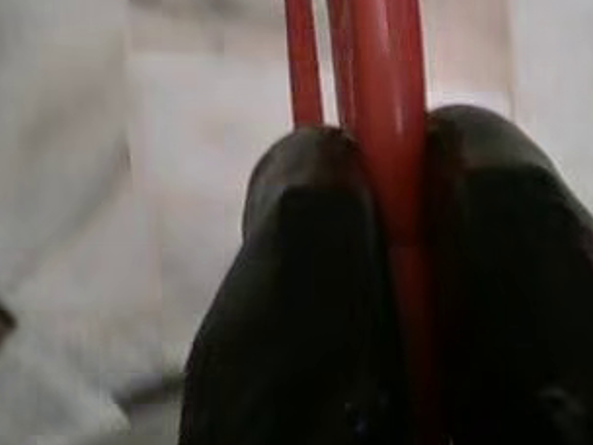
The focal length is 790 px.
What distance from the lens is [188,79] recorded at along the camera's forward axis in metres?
0.65

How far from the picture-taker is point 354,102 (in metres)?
0.08

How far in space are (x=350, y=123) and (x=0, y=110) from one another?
25.46 inches

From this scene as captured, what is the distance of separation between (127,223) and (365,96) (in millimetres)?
590

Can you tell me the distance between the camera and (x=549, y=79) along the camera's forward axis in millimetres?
612

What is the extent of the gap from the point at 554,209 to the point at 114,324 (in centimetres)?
61.7

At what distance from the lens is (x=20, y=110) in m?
0.67

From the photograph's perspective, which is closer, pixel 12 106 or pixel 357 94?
pixel 357 94

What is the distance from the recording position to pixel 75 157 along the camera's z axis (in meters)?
0.66

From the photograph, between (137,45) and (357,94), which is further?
(137,45)

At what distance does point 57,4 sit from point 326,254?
66.4 cm

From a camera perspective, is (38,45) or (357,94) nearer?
(357,94)

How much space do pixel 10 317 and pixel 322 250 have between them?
0.65m

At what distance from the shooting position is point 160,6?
25.53 inches

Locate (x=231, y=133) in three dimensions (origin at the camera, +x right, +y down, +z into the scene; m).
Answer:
(-0.054, -0.074, 0.641)

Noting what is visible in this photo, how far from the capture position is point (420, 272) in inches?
3.07

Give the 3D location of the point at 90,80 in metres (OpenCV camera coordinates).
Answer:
(-0.175, -0.121, 0.657)

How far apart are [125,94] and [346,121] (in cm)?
59.2

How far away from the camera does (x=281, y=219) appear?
0.07 m

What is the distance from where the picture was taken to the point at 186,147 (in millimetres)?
646

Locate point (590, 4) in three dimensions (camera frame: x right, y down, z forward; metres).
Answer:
(0.231, -0.172, 0.606)
